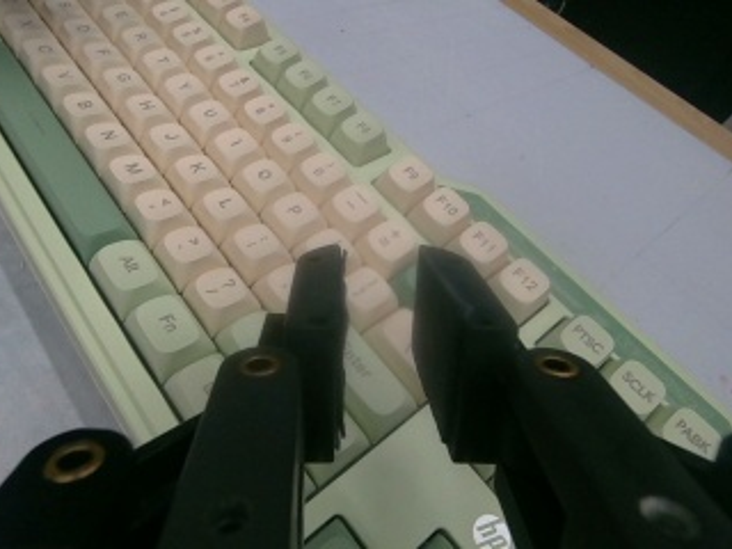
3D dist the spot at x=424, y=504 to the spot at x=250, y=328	7 centimeters.
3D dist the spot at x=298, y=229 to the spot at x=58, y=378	9 centimeters.
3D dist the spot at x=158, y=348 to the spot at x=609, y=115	33 centimeters.
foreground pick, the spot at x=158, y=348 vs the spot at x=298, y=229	The spot at x=158, y=348.
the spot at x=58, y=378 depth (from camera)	15 centimeters.
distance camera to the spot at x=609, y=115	34 centimeters.
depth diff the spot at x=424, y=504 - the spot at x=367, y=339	-2 centimeters.
